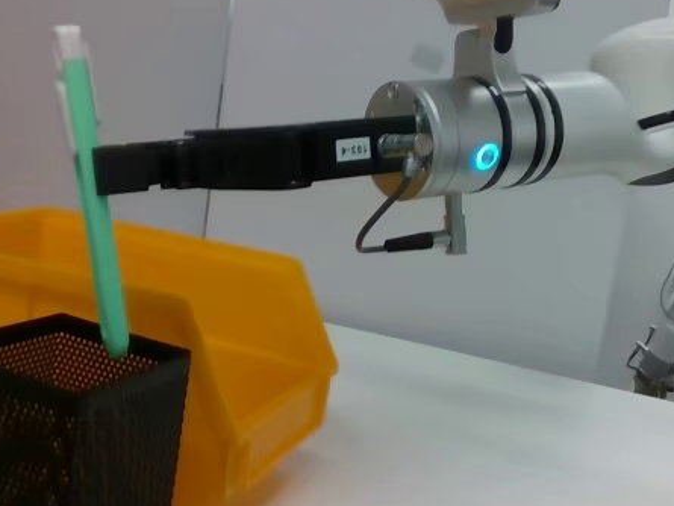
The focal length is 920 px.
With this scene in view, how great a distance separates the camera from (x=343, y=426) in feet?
2.067

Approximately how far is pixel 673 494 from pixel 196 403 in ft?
1.095

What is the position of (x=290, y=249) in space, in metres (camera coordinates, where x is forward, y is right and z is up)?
(0.910, -0.046, 0.004)

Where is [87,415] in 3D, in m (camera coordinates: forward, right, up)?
(0.331, -0.088, -0.058)

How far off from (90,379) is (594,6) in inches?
23.05

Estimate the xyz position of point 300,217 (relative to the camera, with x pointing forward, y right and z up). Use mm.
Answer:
(902, -36, 35)

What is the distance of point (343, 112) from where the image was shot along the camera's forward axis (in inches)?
34.44

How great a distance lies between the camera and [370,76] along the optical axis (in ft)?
2.831

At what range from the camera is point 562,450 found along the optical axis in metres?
0.638

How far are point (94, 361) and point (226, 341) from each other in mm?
166

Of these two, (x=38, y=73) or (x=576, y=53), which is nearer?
(x=38, y=73)

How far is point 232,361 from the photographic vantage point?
561mm

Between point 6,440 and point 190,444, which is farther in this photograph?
point 190,444

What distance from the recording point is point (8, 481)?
1.121ft

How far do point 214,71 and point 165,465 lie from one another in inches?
22.17

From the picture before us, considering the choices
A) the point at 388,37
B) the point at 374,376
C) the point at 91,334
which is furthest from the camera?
the point at 388,37

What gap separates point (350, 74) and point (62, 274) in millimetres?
477

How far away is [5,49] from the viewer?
613 mm

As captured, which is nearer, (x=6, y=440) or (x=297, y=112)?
(x=6, y=440)

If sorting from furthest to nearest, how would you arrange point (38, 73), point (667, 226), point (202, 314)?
point (667, 226) > point (38, 73) > point (202, 314)

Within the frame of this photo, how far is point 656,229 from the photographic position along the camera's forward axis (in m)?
2.390

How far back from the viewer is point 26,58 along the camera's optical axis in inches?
24.94

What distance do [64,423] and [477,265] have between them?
58.8 cm
